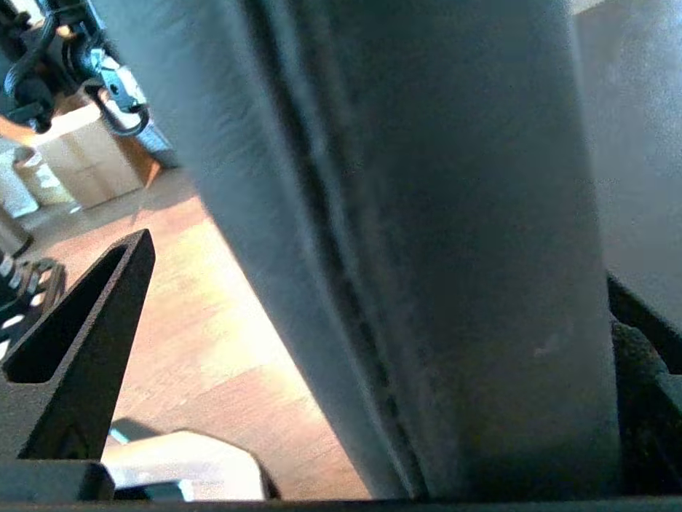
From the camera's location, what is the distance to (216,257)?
1331 millimetres

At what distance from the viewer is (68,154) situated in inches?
71.98

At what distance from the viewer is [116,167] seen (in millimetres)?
1877

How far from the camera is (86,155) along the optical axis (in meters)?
1.837
